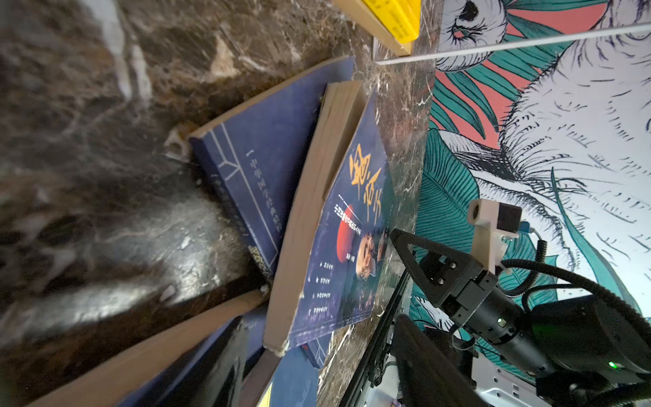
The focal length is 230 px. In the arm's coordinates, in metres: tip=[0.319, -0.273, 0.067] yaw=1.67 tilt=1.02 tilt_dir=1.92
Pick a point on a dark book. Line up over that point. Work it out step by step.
Dark book: pixel (252, 146)
Spot straight below the gripper: (231, 284)
Offset right in the picture: about 0.008 m
Offset up in the picture: about 0.068 m
Picture right, in the arm's axes = (cos(yaw), sin(yaw)) = (cos(1.67), sin(1.67)) = (-0.099, 0.995)
Picture up, in the arm's axes = (-sin(yaw), cos(yaw)) = (-0.995, -0.099)
Move = offset right * picture right + offset up * picture up = 0.008 * (-0.099, 0.995) + 0.068 * (-0.995, -0.099) = (-0.068, 0.001) m
Goal = tip + move = (0.319, -0.273) + (-0.068, 0.001) = (0.251, -0.272) m
Length of the move = sqrt((-0.068)^2 + 0.001^2) = 0.068 m
Lined up before moving (within 0.02 m)? 0.068 >= 0.02, so no
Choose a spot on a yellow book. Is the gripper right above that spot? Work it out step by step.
Yellow book: pixel (398, 13)
Spot straight below the gripper: (231, 284)
Offset right in the picture: about 0.084 m
Offset up in the picture: about 0.134 m
Picture right, in the arm's axes = (cos(yaw), sin(yaw)) = (cos(1.67), sin(1.67)) = (-0.099, 0.995)
Picture up, in the arm's axes = (-sin(yaw), cos(yaw)) = (-0.995, -0.099)
Move = offset right * picture right + offset up * picture up = 0.084 * (-0.099, 0.995) + 0.134 * (-0.995, -0.099) = (-0.142, 0.070) m
Goal = tip + move = (0.319, -0.273) + (-0.142, 0.070) = (0.177, -0.203) m
Length of the move = sqrt((-0.142)^2 + 0.070^2) = 0.158 m
Lined up (within 0.02 m)? 0.158 >= 0.02, so no
